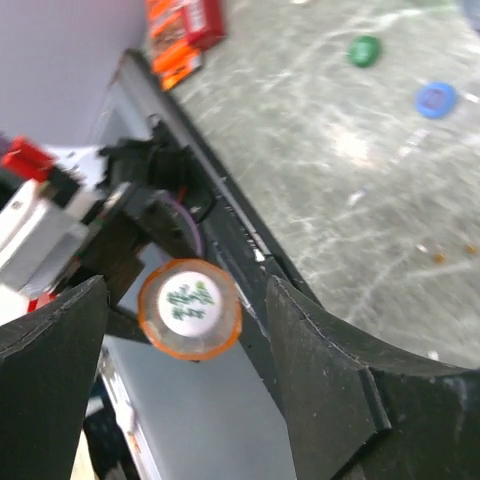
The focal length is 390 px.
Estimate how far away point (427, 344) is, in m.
0.389
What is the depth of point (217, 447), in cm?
63.3
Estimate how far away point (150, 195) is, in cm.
23.5
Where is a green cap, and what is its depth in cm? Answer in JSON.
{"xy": [362, 48], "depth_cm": 40.8}
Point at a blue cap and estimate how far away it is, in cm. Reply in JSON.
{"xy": [435, 98], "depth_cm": 36.6}
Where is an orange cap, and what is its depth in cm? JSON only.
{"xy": [190, 308], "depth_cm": 18.4}
